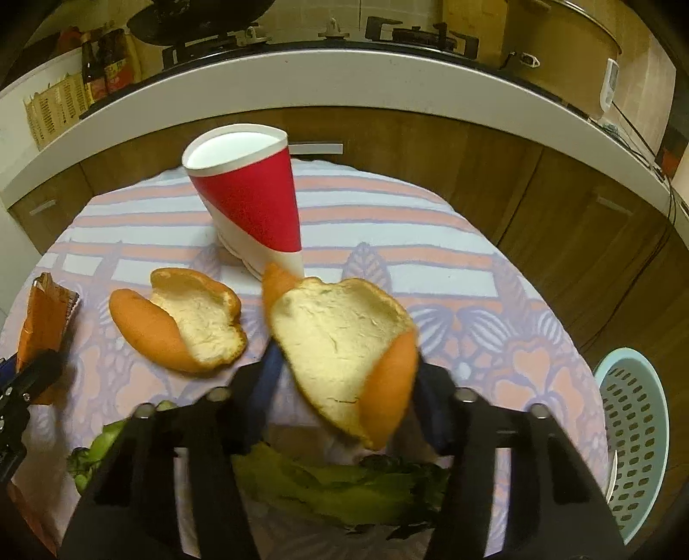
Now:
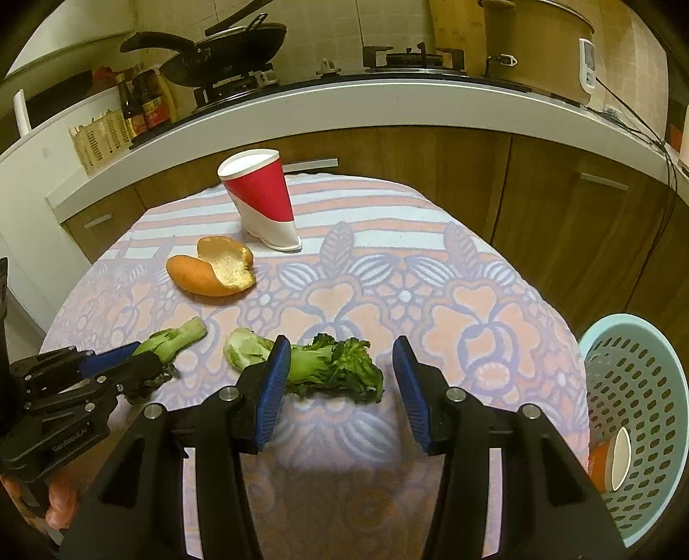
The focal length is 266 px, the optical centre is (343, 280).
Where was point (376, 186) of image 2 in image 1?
[402, 191]
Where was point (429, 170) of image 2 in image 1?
[449, 171]
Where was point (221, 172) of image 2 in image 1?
[188, 162]
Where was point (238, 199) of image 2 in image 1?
[214, 207]
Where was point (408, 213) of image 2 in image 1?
[450, 238]
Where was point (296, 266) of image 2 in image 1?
hidden
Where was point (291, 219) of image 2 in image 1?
[298, 247]
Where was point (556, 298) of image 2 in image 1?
hidden
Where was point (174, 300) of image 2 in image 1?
[126, 356]
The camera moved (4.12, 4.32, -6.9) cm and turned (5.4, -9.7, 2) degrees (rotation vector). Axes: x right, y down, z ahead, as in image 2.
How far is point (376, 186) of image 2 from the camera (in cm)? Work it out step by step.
Match in image 1: (402, 191)
Lens distortion: small
Without the rotation = (402, 191) rotated by (-5.4, 9.7, -2) degrees = (446, 211)
Shift in x = 446 - 376 = 70 px
Pixels from centre = 446 - 343 = 103 px
Depth = (focal length · move right - pixels from centre · move ahead) / shift = (266 · 4.12 - 103 · (-6.9)) / 70 = (1095.92 - (-710.7)) / 70 = 1806.62 / 70 = 25.8 cm
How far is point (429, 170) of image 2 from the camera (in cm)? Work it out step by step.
Match in image 1: (449, 171)
Lens distortion: too large to triangulate
Depth by eye ≈ 30.8 cm
